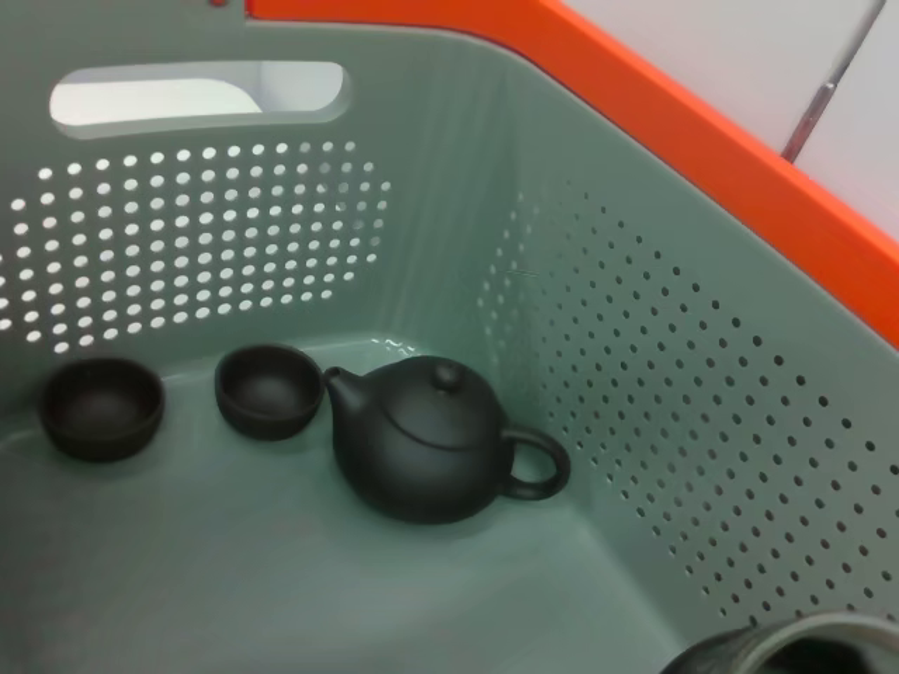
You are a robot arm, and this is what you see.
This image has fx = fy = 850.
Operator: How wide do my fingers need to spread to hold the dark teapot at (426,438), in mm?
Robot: 86 millimetres
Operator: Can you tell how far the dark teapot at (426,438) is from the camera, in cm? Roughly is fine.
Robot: 36 centimetres
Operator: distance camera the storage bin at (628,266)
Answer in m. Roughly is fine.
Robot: 0.34 metres
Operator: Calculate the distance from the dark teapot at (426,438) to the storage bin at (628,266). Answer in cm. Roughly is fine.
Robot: 11 centimetres
